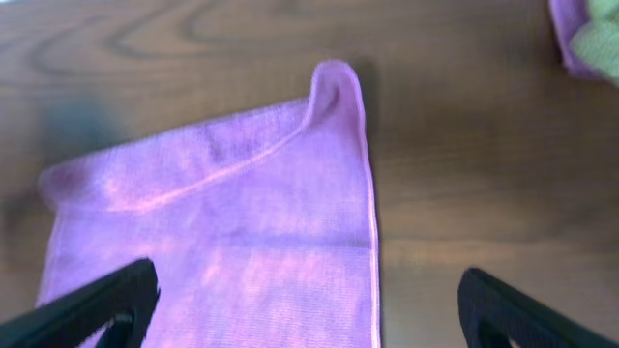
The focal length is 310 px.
- Find the wooden table and give the pixel. Answer not visible if you can't see it.
- column 484, row 145
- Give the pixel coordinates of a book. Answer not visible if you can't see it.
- not visible
- Report the depth value at the spot at column 586, row 204. Roughly is fine. Write numbers in words.
- twenty-one centimetres
